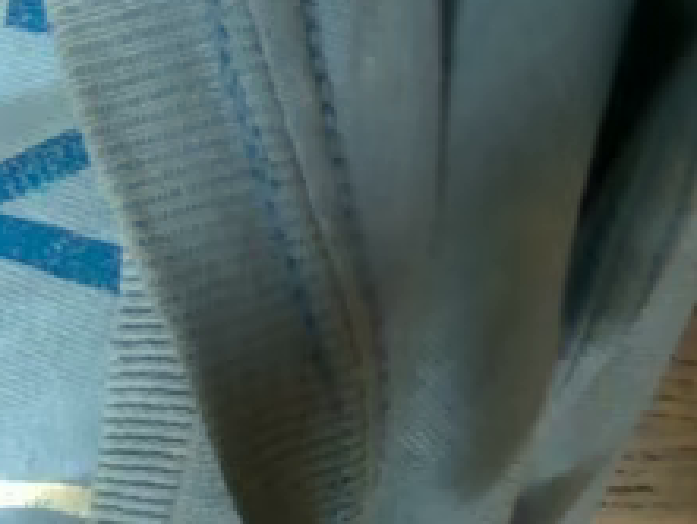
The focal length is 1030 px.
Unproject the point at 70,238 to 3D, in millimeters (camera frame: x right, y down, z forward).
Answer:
(-32, -3, 120)

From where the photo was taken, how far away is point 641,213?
0.123 meters

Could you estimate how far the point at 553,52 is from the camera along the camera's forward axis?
0.110 meters

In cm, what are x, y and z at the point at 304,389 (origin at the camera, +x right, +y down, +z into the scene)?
(-0.4, 1.2, 10.1)

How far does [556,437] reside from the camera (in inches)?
5.30

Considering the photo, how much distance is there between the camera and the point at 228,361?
0.327ft

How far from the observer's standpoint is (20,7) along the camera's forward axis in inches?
4.61

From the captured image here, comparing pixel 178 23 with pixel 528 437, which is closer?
pixel 178 23

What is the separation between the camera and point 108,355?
0.401 ft

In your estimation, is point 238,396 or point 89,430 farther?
point 89,430

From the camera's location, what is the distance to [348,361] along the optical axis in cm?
10.2

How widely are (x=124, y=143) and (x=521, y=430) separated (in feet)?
0.187

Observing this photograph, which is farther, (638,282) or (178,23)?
(638,282)

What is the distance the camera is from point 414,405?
0.114m

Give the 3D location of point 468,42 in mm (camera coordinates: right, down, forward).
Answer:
(13, -23, 108)

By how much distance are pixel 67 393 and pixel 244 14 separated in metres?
0.054

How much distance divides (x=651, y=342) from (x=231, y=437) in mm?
62

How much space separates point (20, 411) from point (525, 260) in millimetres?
64

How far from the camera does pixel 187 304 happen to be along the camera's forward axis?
0.099 metres

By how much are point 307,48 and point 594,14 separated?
1.33 inches

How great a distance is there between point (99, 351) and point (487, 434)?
4.7 centimetres
